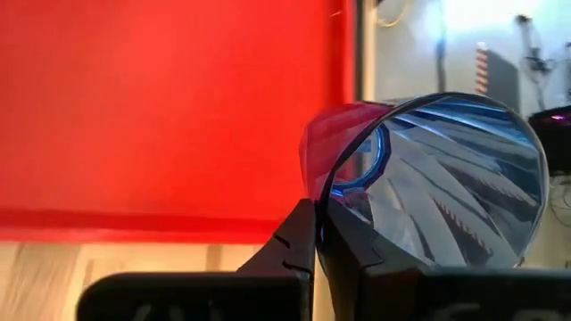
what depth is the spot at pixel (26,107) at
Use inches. 8.6 inches
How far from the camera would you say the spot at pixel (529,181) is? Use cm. 12.9 centimetres
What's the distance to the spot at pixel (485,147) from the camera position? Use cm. 13.4 centimetres
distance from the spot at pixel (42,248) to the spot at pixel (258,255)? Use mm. 233 millimetres
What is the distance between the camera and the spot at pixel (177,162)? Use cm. 26.0 centimetres
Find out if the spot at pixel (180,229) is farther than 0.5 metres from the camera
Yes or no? No
